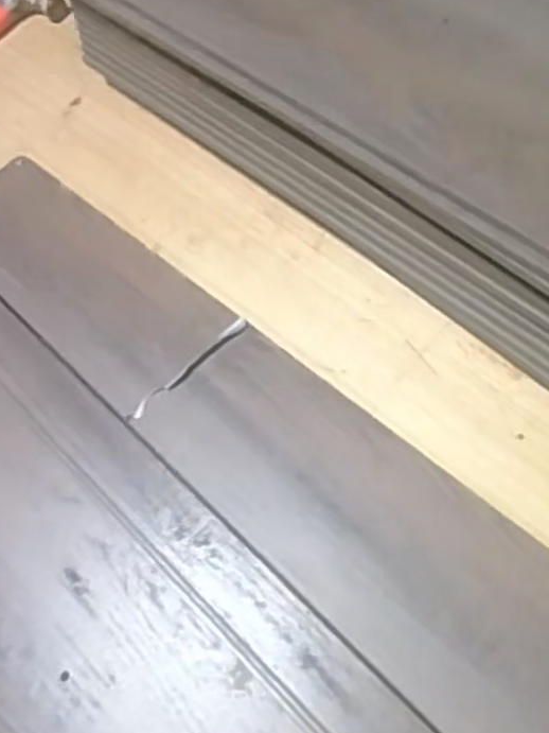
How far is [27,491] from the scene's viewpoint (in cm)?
54.3

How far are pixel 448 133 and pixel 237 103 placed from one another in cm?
17.6

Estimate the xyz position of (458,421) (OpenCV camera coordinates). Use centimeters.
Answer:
(12.6, 3.6, 50.8)

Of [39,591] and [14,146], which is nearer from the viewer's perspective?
[39,591]

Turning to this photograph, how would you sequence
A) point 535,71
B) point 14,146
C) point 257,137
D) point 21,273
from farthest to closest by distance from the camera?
point 14,146 → point 21,273 → point 257,137 → point 535,71

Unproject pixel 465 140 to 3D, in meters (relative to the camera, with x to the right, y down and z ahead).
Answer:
(0.120, -0.143, 0.450)

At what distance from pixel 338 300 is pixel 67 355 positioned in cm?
20.0

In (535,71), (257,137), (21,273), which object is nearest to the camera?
(535,71)

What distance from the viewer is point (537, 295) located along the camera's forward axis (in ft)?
1.42

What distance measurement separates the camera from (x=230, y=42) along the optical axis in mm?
516

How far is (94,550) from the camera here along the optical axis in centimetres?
51.4

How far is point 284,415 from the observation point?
531mm

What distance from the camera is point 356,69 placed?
0.48 meters

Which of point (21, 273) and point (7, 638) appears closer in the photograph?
point (7, 638)

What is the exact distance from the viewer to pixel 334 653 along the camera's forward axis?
447 mm

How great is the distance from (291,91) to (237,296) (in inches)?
6.62

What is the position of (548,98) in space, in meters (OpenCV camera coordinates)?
(0.177, -0.174, 0.453)

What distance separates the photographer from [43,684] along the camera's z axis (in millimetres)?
488

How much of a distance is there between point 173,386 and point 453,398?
7.72 inches

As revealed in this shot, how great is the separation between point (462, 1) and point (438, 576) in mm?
389

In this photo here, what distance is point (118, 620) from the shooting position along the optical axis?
49.4cm

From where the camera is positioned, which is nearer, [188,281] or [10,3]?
[188,281]

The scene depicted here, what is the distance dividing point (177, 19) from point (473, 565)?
423 millimetres
